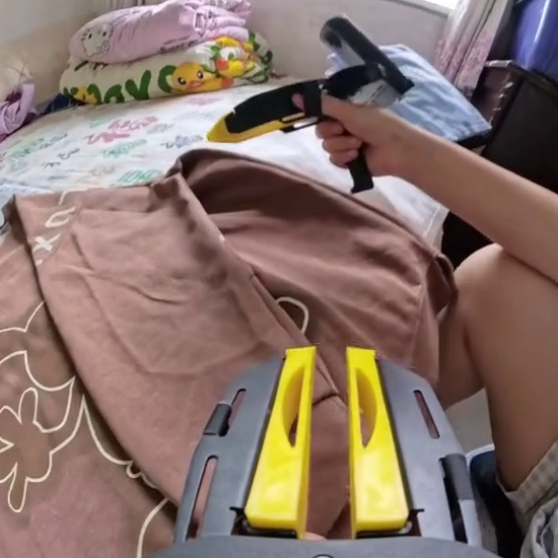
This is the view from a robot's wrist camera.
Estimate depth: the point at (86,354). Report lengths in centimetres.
~24.8 cm

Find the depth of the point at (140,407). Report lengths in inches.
~8.6 in

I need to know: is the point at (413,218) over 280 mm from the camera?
yep

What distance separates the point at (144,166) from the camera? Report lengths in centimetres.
~57.3 cm

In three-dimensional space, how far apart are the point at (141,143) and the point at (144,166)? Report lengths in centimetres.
~17.0 cm

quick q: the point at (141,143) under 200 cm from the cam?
yep

